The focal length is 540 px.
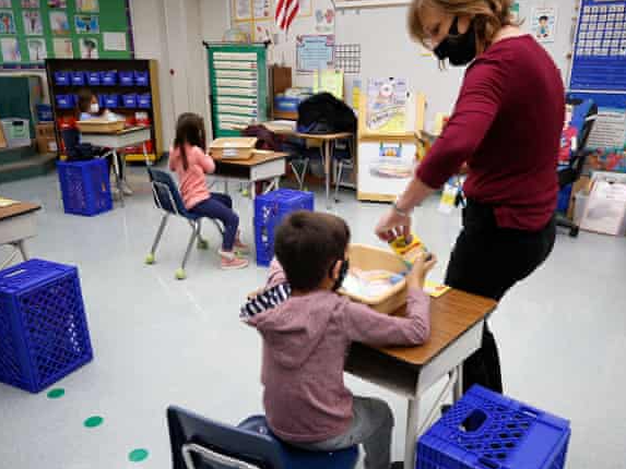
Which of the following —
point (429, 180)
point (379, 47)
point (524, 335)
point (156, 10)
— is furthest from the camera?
point (156, 10)

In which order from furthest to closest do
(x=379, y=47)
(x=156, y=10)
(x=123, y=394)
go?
1. (x=156, y=10)
2. (x=379, y=47)
3. (x=123, y=394)

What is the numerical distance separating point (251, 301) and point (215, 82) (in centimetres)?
593

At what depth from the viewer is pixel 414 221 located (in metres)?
5.05

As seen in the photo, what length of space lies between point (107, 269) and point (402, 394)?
9.68 feet

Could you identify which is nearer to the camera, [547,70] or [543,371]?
[547,70]

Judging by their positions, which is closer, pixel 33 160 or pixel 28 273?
pixel 28 273

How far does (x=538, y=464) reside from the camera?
1.24 metres

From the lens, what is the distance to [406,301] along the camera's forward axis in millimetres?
1436

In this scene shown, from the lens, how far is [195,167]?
3671mm

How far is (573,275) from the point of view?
373 centimetres

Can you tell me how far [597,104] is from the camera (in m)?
4.89

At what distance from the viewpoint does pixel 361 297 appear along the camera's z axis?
1.37m

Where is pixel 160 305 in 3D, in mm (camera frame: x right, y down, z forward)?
(-915, 429, 3278)

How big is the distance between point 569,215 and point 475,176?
385cm

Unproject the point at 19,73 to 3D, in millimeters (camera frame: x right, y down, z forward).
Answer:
(-3915, -2148, 7353)

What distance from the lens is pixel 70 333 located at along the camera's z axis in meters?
2.54

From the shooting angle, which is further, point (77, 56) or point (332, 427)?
point (77, 56)

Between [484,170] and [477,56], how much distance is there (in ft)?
1.00

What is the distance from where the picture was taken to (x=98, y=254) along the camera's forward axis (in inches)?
162

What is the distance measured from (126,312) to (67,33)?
5787 millimetres

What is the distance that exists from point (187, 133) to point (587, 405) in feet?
9.07

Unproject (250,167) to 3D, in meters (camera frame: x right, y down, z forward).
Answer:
(-0.44, -0.48, 3.91)
